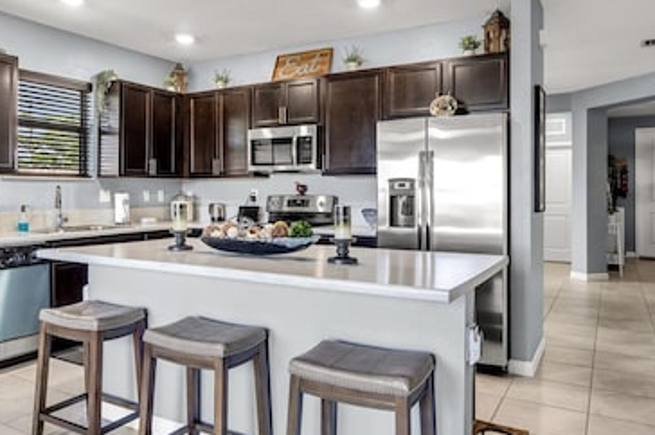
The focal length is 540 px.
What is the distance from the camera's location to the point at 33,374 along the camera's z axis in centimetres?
374

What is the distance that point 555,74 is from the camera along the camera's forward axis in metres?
6.62

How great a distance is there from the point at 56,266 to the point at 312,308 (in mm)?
2621

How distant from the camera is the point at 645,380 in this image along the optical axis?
3.89 metres

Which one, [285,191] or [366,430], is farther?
[285,191]

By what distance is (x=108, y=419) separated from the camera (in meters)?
2.94

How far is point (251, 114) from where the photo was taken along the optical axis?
5.30 meters

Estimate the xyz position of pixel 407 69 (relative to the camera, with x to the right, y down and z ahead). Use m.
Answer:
(0.65, -1.24, 4.47)

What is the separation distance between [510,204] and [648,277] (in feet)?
17.6

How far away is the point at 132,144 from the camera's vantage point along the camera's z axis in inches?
197

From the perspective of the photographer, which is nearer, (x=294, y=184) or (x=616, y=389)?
(x=616, y=389)

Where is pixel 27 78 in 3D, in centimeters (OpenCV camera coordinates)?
(-249, -116, 429)

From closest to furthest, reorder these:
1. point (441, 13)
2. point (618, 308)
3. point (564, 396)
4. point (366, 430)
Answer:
point (366, 430) < point (564, 396) < point (441, 13) < point (618, 308)

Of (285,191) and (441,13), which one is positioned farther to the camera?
(285,191)

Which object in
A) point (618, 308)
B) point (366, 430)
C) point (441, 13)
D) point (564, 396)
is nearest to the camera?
point (366, 430)

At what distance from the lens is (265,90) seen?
5.21 metres

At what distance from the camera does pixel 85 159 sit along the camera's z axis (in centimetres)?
487

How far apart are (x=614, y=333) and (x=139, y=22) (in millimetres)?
4939

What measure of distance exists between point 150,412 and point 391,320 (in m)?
1.07

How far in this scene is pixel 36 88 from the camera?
441cm

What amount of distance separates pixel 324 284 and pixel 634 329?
434 centimetres

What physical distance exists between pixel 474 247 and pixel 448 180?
0.50 m

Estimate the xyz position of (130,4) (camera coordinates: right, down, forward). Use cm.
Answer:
(-151, -164, 397)
